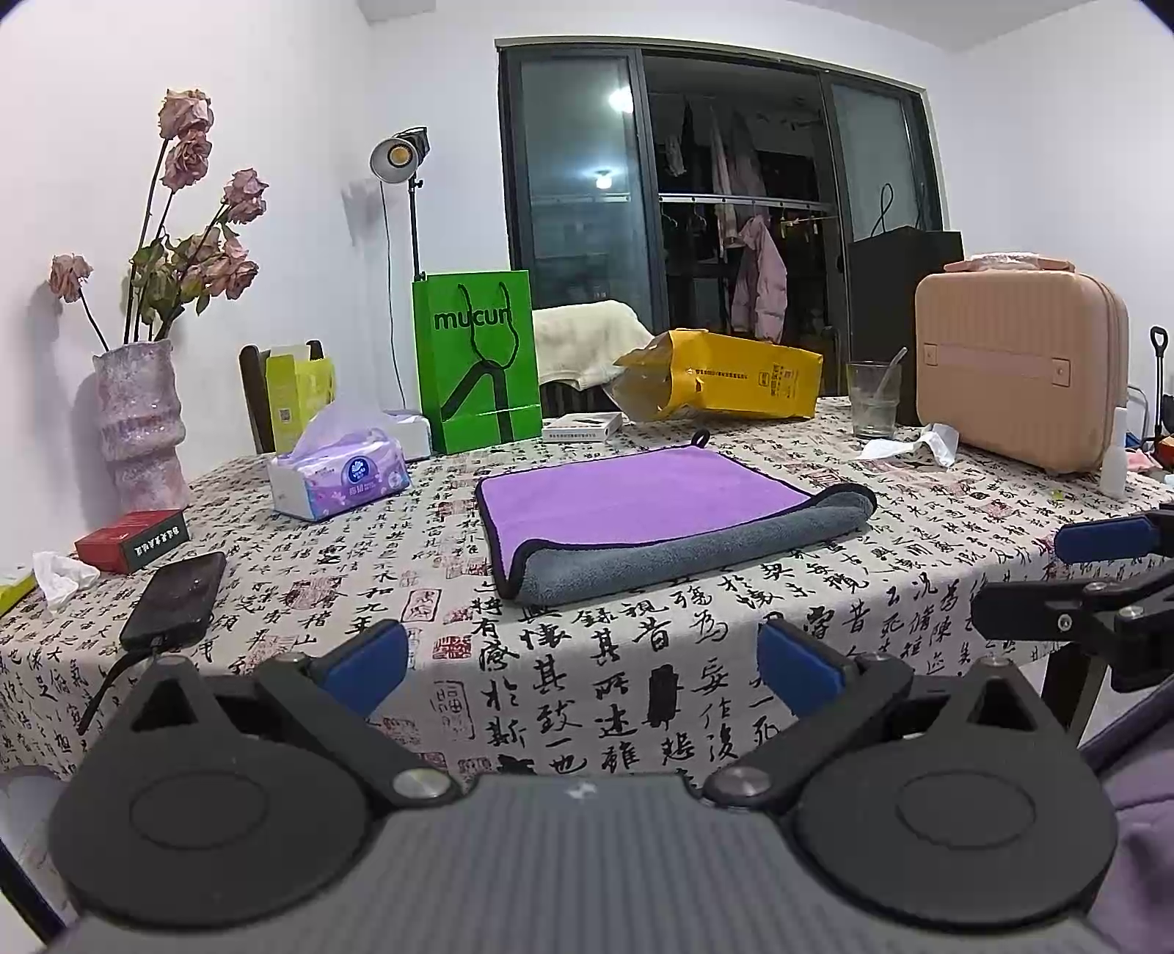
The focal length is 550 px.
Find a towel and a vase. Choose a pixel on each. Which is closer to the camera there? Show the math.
Towel: at (580, 343), depth ≈ 176.0 cm
Vase: at (140, 425), depth ≈ 55.0 cm
Compare the depths: 55.0 < 176.0
Closer: vase
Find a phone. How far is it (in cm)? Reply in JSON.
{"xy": [173, 610], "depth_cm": 31.5}
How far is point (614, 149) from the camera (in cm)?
223.5
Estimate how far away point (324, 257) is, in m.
1.584
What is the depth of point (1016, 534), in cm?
35.7
